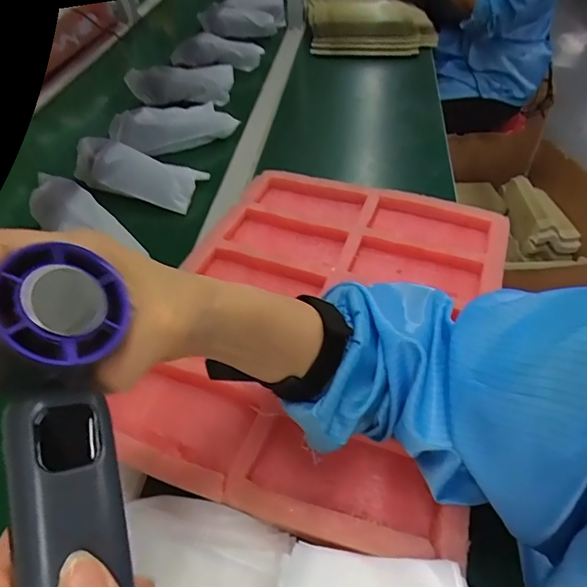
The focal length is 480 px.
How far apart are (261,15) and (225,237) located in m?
0.724

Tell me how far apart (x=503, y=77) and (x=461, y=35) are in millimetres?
188

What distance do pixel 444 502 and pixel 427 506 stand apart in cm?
2.1

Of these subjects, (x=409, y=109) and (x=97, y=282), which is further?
(x=409, y=109)

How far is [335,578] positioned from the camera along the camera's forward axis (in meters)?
0.310

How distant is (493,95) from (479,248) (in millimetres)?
932

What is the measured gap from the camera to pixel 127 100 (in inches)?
41.28

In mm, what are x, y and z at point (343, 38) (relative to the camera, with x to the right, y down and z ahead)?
(106, -546, 1019)

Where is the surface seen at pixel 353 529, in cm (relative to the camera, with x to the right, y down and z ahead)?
(4.3, 16.7, 33.8)

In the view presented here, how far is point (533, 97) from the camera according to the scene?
1350mm

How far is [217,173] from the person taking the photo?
717mm

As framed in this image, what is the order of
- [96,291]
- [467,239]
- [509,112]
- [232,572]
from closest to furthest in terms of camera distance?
1. [96,291]
2. [232,572]
3. [467,239]
4. [509,112]

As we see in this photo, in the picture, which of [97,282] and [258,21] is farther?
[258,21]

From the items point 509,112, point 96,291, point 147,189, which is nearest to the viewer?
point 96,291

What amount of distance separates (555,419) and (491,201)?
119.8cm

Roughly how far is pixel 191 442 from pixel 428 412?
19.9 centimetres

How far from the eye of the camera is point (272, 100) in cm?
87.9

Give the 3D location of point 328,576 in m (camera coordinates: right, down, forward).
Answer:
(0.023, 0.185, 0.311)

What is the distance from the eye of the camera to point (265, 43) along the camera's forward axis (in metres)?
1.103

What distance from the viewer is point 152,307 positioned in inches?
8.64

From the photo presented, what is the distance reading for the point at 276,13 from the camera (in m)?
1.156

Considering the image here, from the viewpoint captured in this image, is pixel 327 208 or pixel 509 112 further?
pixel 509 112

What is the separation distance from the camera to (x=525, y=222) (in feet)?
4.011
